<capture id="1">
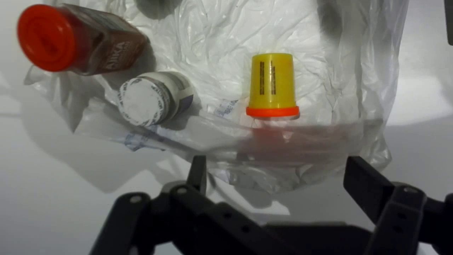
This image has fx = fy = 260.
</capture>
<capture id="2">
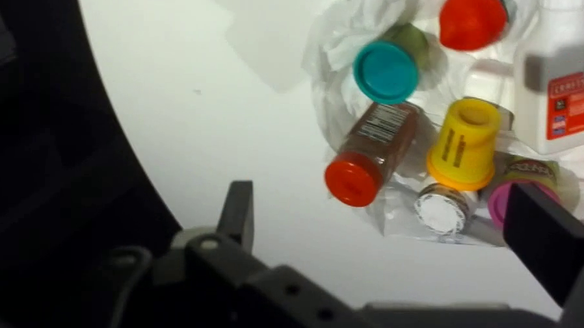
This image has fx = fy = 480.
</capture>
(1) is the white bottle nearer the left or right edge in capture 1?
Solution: left
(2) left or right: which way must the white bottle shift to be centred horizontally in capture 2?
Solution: left
